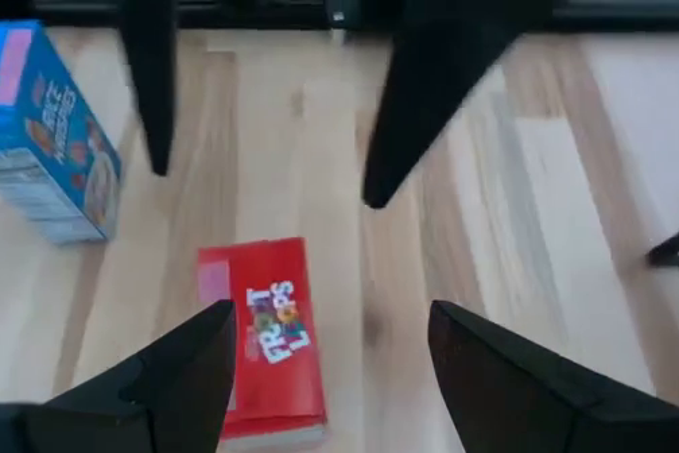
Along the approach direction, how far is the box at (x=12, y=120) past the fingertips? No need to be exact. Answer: roughly 12cm
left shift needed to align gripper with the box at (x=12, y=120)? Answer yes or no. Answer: yes
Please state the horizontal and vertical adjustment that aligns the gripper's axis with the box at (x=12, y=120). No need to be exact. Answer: 15cm to the left / 4cm up
